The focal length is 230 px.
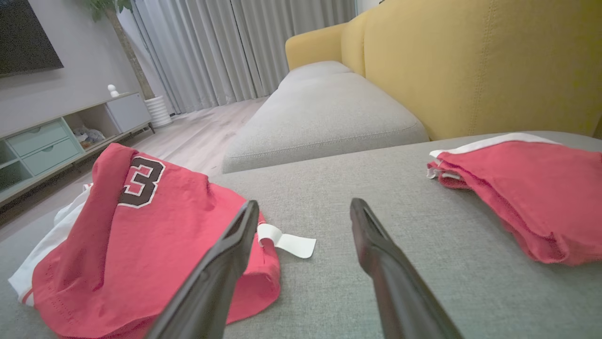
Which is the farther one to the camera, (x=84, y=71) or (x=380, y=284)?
(x=84, y=71)

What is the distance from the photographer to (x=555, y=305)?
5.34 inches

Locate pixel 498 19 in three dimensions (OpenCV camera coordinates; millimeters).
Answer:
(343, -295, 381)

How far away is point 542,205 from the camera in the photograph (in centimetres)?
16.5

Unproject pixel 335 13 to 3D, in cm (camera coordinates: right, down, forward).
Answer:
(43.8, -230.4, 298.7)

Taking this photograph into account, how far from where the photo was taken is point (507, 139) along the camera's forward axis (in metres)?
0.243

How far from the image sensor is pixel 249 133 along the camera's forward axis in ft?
2.259

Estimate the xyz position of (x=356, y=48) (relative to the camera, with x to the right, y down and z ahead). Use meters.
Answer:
(0.362, -0.934, 1.522)

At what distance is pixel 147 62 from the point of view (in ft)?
10.792

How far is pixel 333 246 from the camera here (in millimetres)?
208

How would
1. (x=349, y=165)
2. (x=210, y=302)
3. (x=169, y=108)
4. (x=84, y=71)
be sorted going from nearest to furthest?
(x=210, y=302), (x=349, y=165), (x=84, y=71), (x=169, y=108)

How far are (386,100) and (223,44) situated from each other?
11.013ft

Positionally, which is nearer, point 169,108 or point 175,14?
point 175,14

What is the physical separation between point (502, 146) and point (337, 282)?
22.2cm

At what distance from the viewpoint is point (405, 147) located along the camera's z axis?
0.373 metres

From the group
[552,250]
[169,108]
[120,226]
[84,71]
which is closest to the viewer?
[552,250]

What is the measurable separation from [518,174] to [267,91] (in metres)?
3.727

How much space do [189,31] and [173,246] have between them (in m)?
3.958

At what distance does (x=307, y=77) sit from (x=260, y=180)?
54.94 inches

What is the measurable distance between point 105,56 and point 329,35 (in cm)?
253.7

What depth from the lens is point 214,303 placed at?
0.065m

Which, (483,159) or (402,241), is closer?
(402,241)

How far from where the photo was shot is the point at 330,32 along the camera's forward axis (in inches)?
93.21
